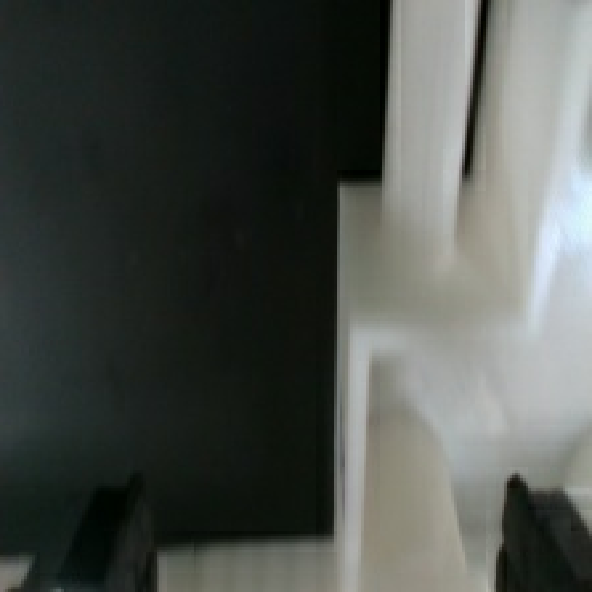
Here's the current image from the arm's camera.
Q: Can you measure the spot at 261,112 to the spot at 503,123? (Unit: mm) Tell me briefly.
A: Best guess: 53 millimetres.
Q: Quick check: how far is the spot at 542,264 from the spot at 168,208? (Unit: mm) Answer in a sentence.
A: I get 92 millimetres.
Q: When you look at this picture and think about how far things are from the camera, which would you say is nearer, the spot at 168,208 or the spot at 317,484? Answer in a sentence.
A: The spot at 168,208 is closer.
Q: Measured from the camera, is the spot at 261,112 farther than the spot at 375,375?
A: No
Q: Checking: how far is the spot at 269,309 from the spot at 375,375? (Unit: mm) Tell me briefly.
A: ~31 millimetres
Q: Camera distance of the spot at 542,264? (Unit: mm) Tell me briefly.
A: Close to 104 millimetres.
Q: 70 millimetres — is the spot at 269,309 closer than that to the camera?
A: No
